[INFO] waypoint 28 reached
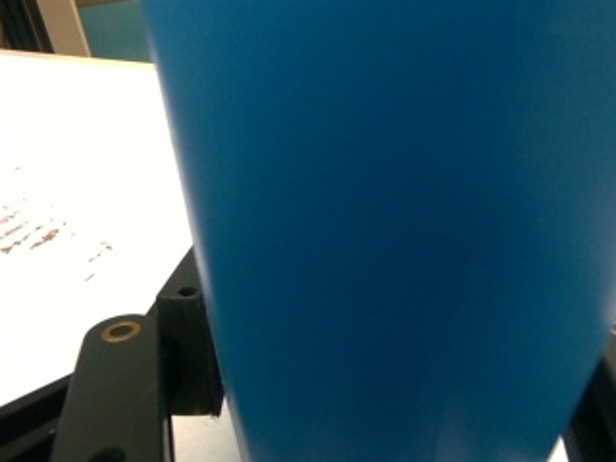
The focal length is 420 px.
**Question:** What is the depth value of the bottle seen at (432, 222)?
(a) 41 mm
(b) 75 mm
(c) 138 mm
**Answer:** a

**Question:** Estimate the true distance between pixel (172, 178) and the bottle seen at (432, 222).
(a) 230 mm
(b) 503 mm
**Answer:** a

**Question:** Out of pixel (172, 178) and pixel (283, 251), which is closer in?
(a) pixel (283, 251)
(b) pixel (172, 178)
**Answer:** a

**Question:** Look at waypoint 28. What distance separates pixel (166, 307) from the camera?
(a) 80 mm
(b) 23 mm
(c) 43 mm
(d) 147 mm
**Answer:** a

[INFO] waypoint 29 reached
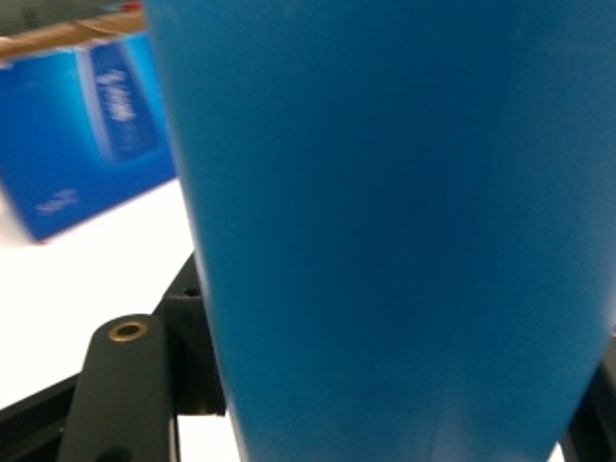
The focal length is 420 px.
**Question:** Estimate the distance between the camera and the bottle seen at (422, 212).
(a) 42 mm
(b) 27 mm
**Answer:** a

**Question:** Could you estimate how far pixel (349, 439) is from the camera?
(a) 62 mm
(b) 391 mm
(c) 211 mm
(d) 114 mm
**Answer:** a

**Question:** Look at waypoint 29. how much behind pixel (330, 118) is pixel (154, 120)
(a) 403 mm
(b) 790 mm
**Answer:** a

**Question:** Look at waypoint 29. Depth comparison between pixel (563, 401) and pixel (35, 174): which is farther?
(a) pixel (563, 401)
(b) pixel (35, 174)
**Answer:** b

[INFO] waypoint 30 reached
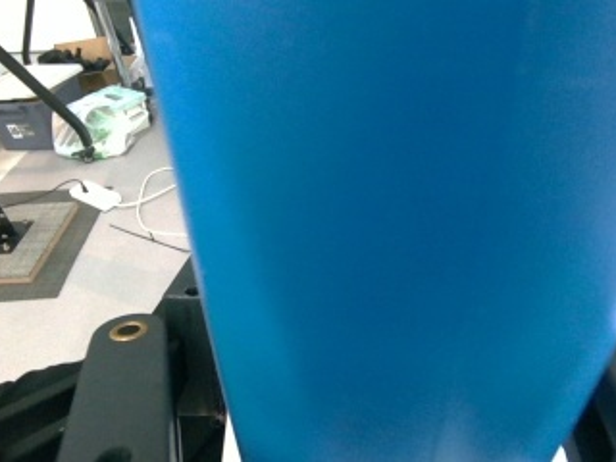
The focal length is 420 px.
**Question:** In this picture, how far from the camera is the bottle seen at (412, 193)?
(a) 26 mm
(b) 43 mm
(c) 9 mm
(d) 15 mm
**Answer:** b

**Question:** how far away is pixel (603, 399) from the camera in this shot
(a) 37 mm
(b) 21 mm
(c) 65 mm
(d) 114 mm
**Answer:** c

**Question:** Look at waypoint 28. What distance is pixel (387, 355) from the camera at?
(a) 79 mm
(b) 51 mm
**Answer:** b

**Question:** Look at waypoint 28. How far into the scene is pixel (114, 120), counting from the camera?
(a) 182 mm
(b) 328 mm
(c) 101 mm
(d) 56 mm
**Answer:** b

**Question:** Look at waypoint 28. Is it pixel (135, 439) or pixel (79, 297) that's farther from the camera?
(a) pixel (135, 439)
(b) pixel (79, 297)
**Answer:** b

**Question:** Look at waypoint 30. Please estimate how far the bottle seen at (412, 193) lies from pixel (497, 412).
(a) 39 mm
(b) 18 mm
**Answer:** a

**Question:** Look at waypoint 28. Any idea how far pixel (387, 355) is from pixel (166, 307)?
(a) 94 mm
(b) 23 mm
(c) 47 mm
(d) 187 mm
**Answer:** c

